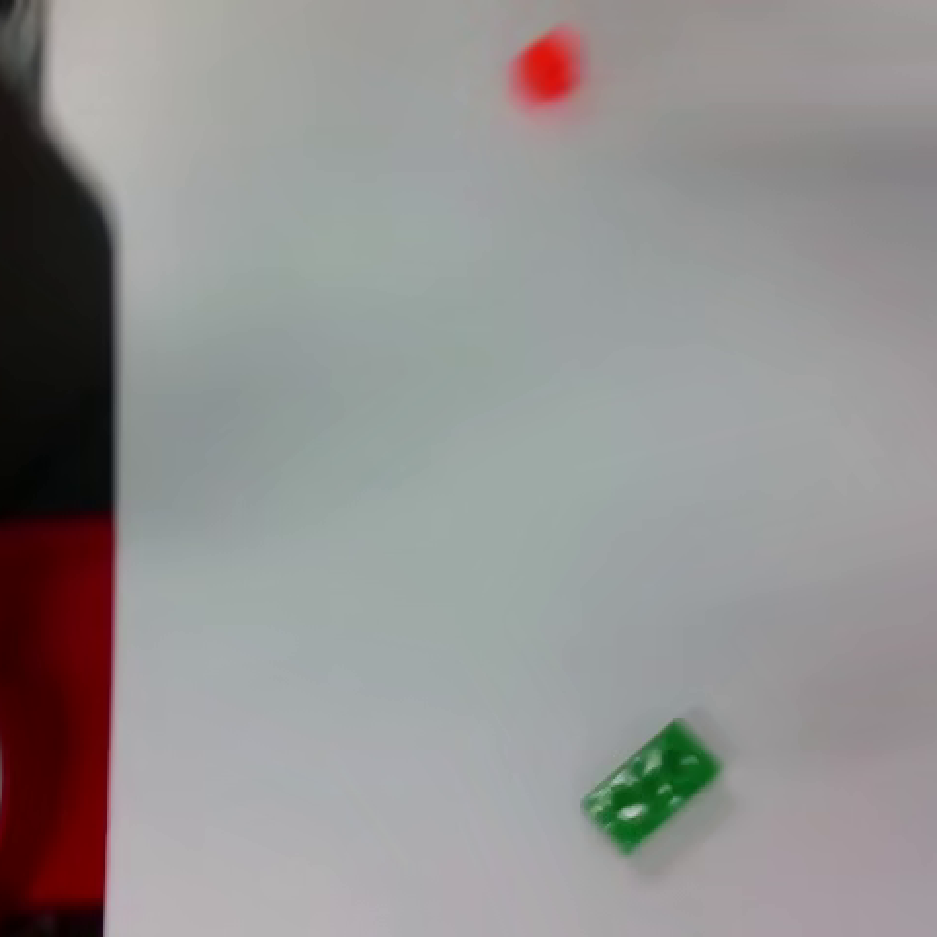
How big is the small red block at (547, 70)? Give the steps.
True size ≈ 2.3 cm
Edges: (518, 90), (578, 50)
Size in the image = sqrt((578 - 518)^2 + (90 - 50)^2) = 72 px
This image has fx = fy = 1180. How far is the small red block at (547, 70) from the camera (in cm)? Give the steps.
Depth = focal length * true size / size in the image = 1180 * 2.3 / 72 = 37.7 cm
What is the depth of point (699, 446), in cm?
32.4
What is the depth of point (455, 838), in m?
0.296
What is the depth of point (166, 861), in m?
0.304
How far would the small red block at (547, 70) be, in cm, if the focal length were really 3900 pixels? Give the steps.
Depth = focal length * true size / size in the image = 3900 * 2.3 / 72 = 124.6 cm
